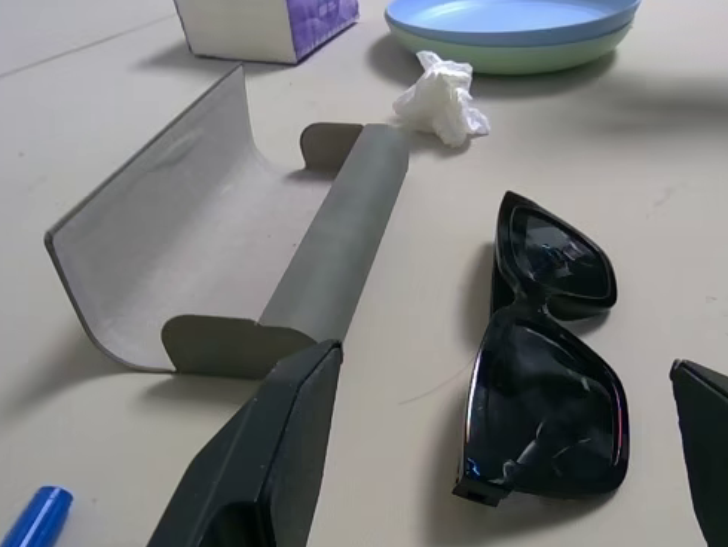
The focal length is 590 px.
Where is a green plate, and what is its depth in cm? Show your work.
Location: (491, 60)
Endpoints: (407, 47), (611, 50)
Apparent span = √((611 - 407)² + (50 - 47)²) = 204 px
True span ≈ 14.7 cm
Depth = focal length · true span / apparent span = 590 · 14.7 / 204 = 42.5 cm
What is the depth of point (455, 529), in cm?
16.0
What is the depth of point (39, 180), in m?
0.330
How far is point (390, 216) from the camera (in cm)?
28.2
